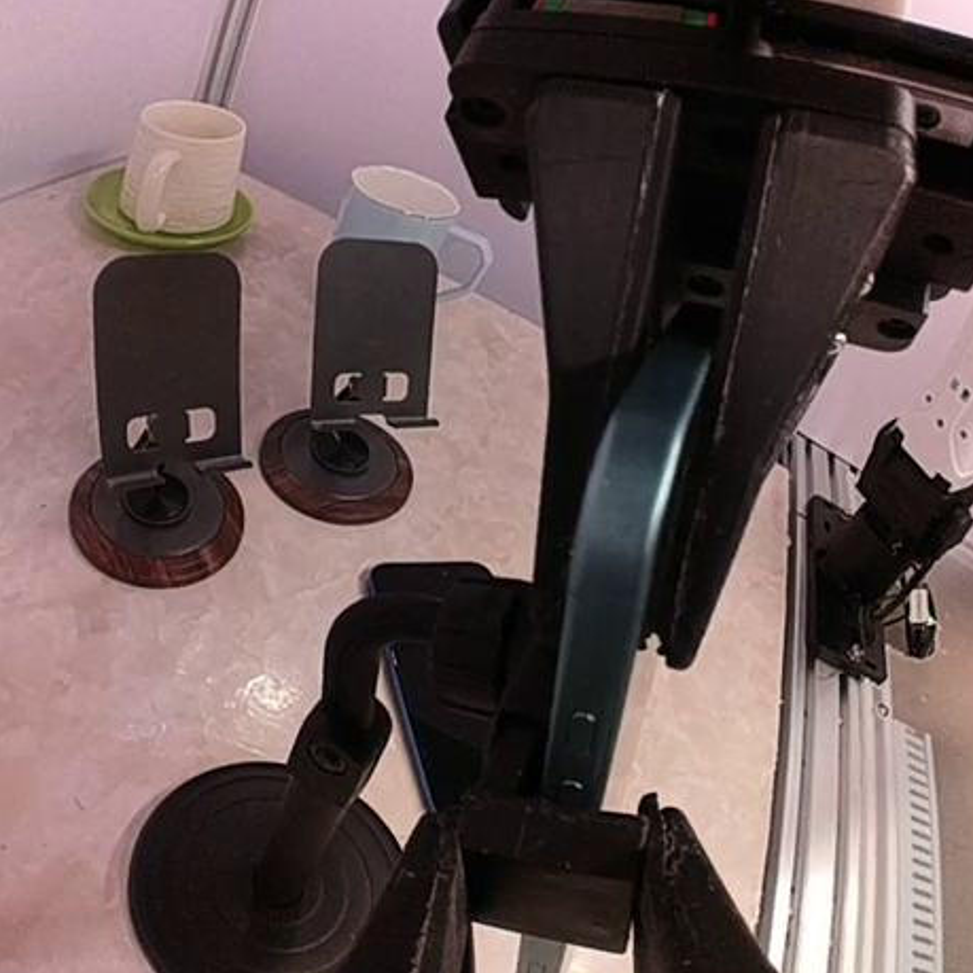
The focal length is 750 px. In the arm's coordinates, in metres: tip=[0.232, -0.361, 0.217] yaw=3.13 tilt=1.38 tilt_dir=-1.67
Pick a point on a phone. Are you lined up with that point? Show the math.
Phone: at (446, 740)
Going straight down, the gripper lands at: (549, 842)
Gap right in the picture ≈ 0.036 m (as if seen from straight overhead; perspective puts the point's pixel left of the landing spot)
Gap up in the picture ≈ 0.139 m
Picture right, in the arm's axes = (cos(yaw), sin(yaw)) = (cos(3.13), sin(3.13)) = (-1.000, 0.012)
Picture up, in the arm's axes = (-sin(yaw), cos(yaw)) = (-0.012, -1.000)
Move = gap right × picture right + gap up × picture up = 0.036 × (-1.000, 0.012) + 0.139 × (-0.012, -1.000) = (-0.038, -0.139) m
Target = tip + move = (0.232, -0.361) + (-0.038, -0.139) = (0.194, -0.500) m
Length of the move = √((-0.038)² + (-0.139)²) = 0.144 m
Lined up (within 0.02 m)? 0.144 ≥ 0.02, so no
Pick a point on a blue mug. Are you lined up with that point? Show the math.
Blue mug: at (414, 215)
Going straight down, the gripper lands at: (549, 842)
Gap right in the picture ≈ -0.051 m
Gap up in the picture ≈ 0.437 m
Picture right, in the arm's axes = (cos(yaw), sin(yaw)) = (cos(3.13), sin(3.13)) = (-1.000, 0.012)
Picture up, in the arm's axes = (-sin(yaw), cos(yaw)) = (-0.012, -1.000)
Move = gap right × picture right + gap up × picture up = -0.051 × (-1.000, 0.012) + 0.437 × (-0.012, -1.000) = (0.046, -0.438) m
Target = tip + move = (0.232, -0.361) + (0.046, -0.438) = (0.278, -0.799) m
Length of the move = √(0.046² + (-0.438)²) = 0.440 m
Lined up (within 0.02 m)? 0.440 ≥ 0.02, so no
